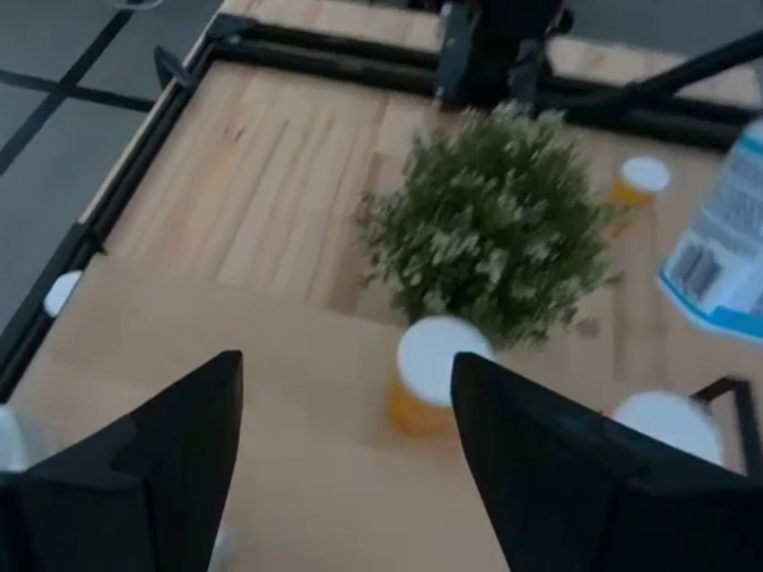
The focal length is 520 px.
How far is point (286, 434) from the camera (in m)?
0.297
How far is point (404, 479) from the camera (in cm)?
28.5
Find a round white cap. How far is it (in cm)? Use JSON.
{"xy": [662, 413], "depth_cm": 23.6}
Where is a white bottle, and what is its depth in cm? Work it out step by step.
Position in the image: (739, 267)
Edge pixels: (737, 142), (737, 336)
Apparent size = 336 − 142 = 194 px
True size ≈ 6.2 cm
Distance = focal length × true size / apparent size = 520 × 6.2 / 194 = 16.6 cm
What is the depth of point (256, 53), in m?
0.698
